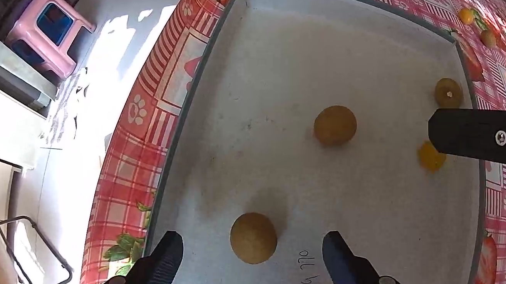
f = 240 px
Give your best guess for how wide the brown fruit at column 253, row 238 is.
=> Best guess: 1.0 inches.
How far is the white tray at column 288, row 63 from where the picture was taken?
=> It's 6.4 inches away.
